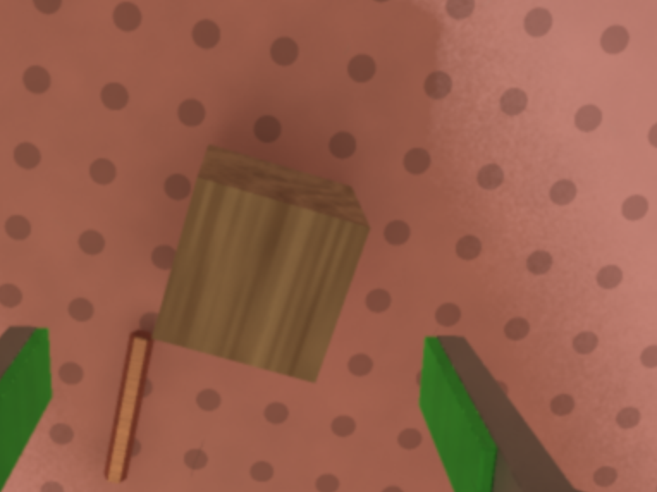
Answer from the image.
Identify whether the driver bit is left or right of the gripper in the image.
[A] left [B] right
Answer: [A] left
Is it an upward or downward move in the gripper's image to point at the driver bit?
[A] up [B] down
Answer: [B] down
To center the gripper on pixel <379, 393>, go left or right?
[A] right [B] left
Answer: [A] right
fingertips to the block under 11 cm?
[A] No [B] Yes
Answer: [B] Yes
